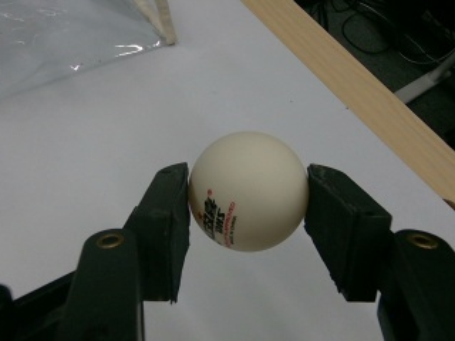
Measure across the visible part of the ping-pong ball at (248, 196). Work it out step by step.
Real size ≈ 3.5 cm
Opposite edges: (248, 132), (248, 250)
Size in the image = 250 - 132 = 118 px
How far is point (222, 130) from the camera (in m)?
0.263
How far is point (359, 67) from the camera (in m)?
0.372
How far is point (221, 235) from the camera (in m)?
0.087
